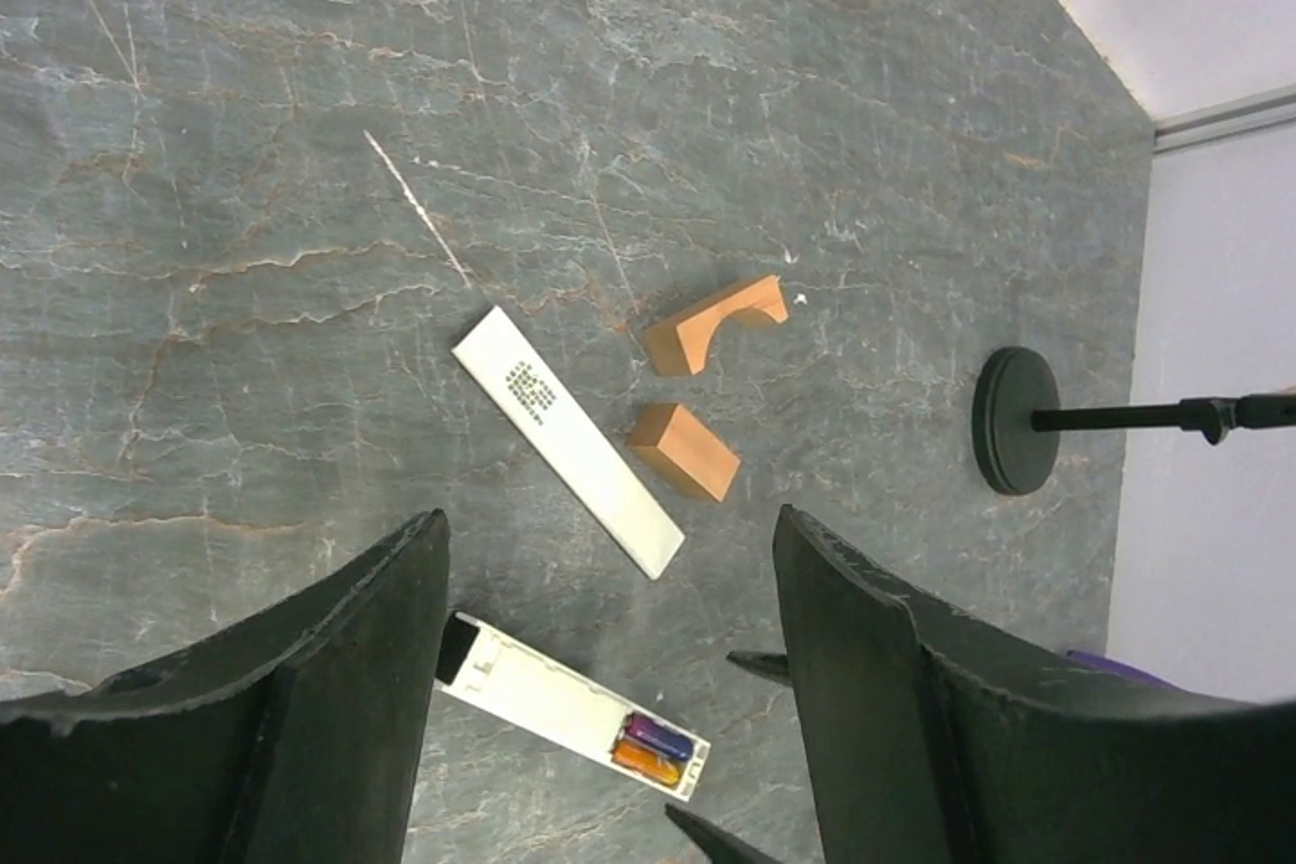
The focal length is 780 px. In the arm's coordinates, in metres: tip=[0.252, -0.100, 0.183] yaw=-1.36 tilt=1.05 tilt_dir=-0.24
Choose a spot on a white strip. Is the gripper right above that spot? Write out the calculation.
White strip: pixel (492, 351)
Where the gripper would land: (332, 496)
Offset right in the picture ≈ 0.064 m
Offset up in the picture ≈ 0.058 m
Picture right, in the arm's axes = (cos(yaw), sin(yaw)) = (cos(-1.36), sin(-1.36)) = (0.209, -0.978)
Picture up, in the arm's axes = (-sin(yaw), cos(yaw)) = (0.978, 0.209)
Move = offset right × picture right + offset up × picture up = 0.064 × (0.209, -0.978) + 0.058 × (0.978, 0.209) = (0.070, -0.050) m
New position = tip + move = (0.252, -0.100) + (0.070, -0.050) = (0.322, -0.150) m
Length of the move = √(0.070² + (-0.050)²) = 0.086 m
Lined up (within 0.02 m)? 0.086 ≥ 0.02, so no
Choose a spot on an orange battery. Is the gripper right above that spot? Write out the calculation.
Orange battery: pixel (636, 756)
Where the gripper would land: (332, 496)
Offset right in the picture ≈ 0.129 m
Offset up in the picture ≈ -0.122 m
Picture right, in the arm's axes = (cos(yaw), sin(yaw)) = (cos(-1.36), sin(-1.36)) = (0.209, -0.978)
Picture up, in the arm's axes = (-sin(yaw), cos(yaw)) = (0.978, 0.209)
Move = offset right × picture right + offset up × picture up = 0.129 × (0.209, -0.978) + (-0.122) × (0.978, 0.209) = (-0.092, -0.152) m
New position = tip + move = (0.252, -0.100) + (-0.092, -0.152) = (0.160, -0.252) m
Length of the move = √((-0.092)² + (-0.152)²) = 0.178 m
Lined up (within 0.02 m)? 0.178 ≥ 0.02, so no
